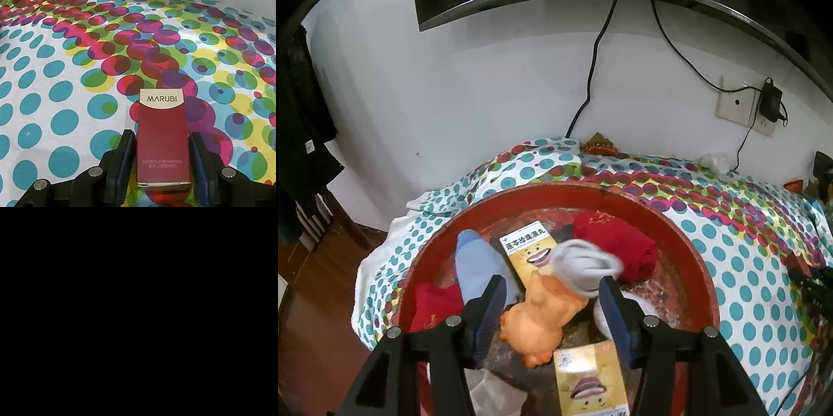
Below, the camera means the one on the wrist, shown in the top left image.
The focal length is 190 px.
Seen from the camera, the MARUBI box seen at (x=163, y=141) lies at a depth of 9.5 cm.
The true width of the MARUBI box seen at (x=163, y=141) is 2.7 cm.
